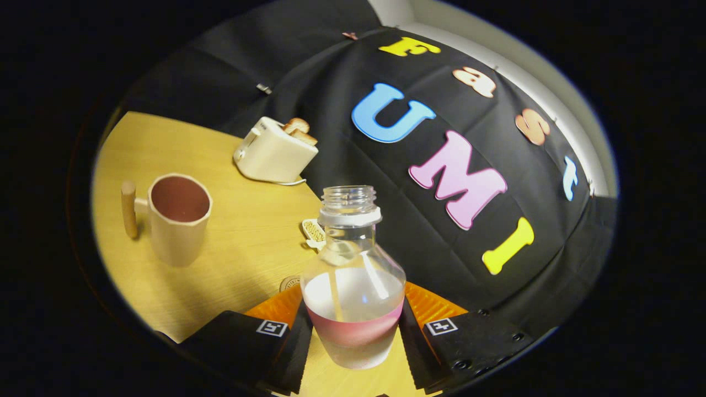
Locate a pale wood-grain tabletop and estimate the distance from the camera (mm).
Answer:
[247,243], 270 mm

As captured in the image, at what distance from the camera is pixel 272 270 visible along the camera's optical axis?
26.3 cm

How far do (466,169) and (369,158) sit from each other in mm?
393

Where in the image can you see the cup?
(180, 218)

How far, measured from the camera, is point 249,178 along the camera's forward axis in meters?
0.437

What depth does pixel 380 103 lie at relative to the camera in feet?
2.231

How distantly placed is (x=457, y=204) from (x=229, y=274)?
2.341ft

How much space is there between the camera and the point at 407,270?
0.668 meters

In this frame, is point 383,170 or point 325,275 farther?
point 383,170

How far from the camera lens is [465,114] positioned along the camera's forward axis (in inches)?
22.99

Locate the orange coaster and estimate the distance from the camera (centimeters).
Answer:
[436, 306], 8.7 centimeters

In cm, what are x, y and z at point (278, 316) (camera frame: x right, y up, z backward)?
(-4.6, -7.4, -7.9)

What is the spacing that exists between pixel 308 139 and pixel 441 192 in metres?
0.511

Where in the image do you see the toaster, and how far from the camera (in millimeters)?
(276, 151), 398 millimeters

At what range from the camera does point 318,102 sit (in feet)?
2.492

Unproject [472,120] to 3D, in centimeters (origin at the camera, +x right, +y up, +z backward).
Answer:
(49.3, 42.0, -57.8)

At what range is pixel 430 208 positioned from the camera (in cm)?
64.4

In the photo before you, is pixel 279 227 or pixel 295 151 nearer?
pixel 279 227

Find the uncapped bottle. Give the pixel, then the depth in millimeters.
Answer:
(353, 287), 85 millimeters

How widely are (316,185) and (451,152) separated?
22.88 inches

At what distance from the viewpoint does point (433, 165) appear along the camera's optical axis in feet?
2.087

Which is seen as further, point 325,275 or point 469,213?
point 469,213
